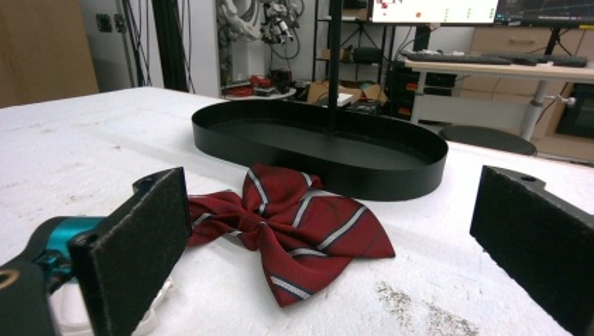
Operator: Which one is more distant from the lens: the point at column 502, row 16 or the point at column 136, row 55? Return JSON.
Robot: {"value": "point at column 502, row 16"}
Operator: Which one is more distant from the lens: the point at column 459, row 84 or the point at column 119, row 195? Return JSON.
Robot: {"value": "point at column 459, row 84"}
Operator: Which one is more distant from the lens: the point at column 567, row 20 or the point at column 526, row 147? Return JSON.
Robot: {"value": "point at column 567, row 20"}
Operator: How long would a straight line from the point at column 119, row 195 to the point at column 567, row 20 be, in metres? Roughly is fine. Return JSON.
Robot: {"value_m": 1.9}
